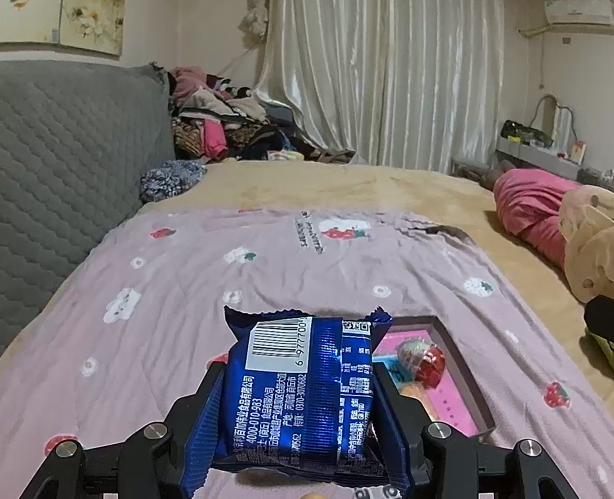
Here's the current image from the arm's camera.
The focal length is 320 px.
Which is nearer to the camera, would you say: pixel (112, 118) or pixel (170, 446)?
pixel (170, 446)
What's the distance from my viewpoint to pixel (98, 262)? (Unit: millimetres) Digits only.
618
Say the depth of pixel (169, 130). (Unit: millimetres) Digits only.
1486
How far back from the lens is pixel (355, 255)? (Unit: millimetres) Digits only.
702
